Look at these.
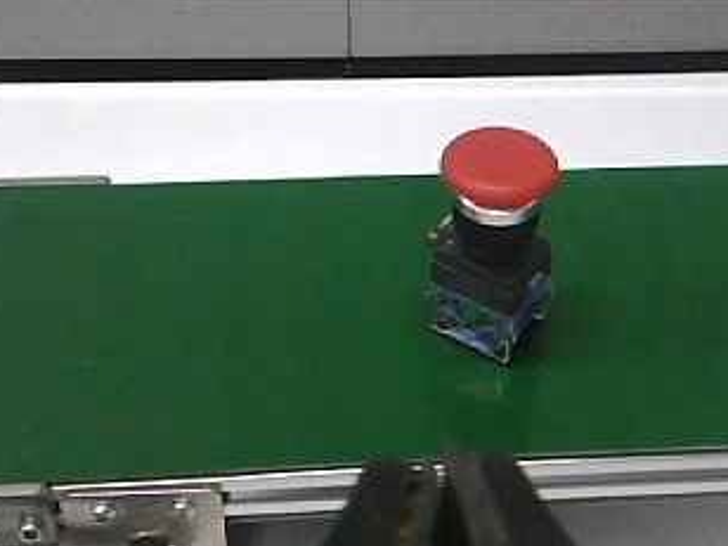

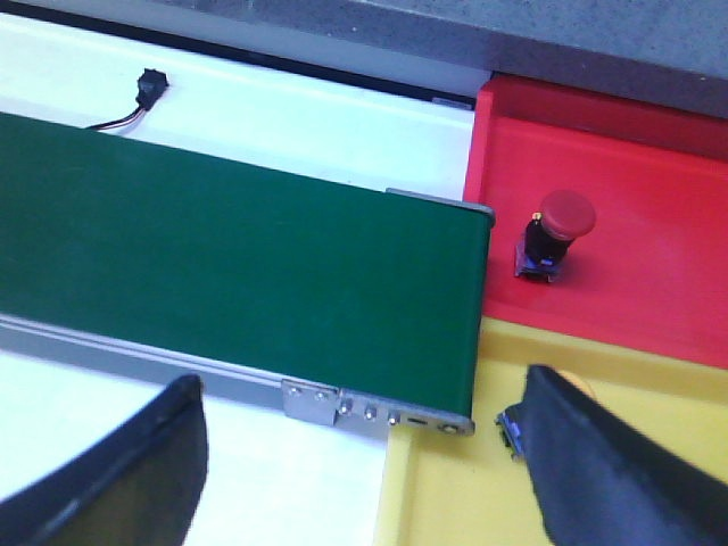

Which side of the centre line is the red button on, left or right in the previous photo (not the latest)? right
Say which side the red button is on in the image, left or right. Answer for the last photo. right
